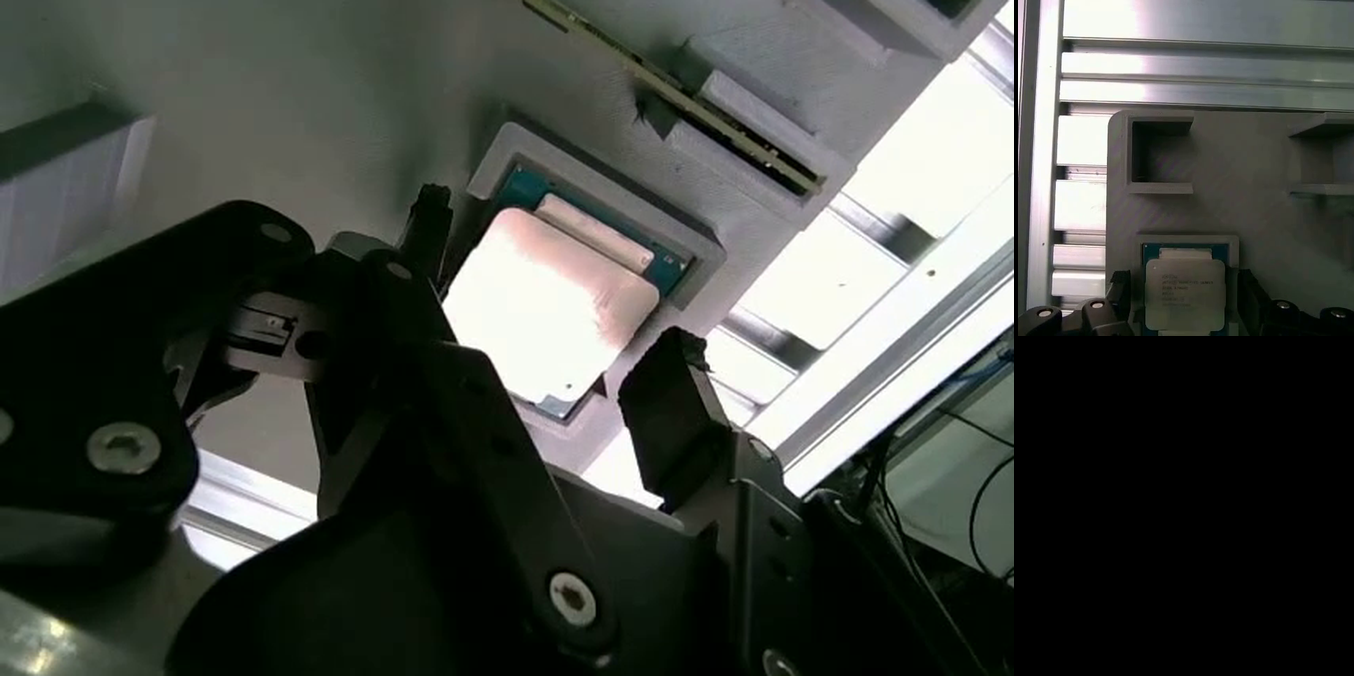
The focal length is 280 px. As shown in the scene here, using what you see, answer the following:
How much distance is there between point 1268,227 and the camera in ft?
0.55

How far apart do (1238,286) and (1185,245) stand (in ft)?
0.12

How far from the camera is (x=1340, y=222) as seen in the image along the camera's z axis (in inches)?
6.74

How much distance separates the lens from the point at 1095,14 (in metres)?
0.17

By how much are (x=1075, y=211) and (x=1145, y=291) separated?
0.06 metres

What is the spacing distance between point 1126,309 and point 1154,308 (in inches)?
0.85

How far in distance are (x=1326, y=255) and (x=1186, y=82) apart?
5.32 inches

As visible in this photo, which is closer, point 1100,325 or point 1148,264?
point 1100,325

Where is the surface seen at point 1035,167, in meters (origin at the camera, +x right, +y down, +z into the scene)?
(-0.093, -0.001, 0.166)

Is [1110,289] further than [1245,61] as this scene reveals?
No

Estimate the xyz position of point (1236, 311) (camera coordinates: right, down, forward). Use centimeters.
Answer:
(2.7, 7.8, 15.0)

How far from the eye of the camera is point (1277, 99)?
17.8cm

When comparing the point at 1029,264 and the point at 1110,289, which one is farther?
the point at 1029,264

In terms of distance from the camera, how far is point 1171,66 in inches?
6.89

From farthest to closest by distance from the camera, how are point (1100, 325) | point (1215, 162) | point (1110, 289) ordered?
point (1215, 162) → point (1110, 289) → point (1100, 325)

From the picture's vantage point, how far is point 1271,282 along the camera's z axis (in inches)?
6.57

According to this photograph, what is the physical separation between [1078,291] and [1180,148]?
10.8 centimetres

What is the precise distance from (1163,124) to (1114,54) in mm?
72

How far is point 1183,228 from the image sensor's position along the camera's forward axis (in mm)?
164

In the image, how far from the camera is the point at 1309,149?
0.562 feet

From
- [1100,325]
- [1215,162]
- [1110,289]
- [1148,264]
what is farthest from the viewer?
[1215,162]

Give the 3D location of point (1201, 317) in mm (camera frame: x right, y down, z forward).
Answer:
(8, 80, 148)

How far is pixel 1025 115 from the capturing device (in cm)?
16.6
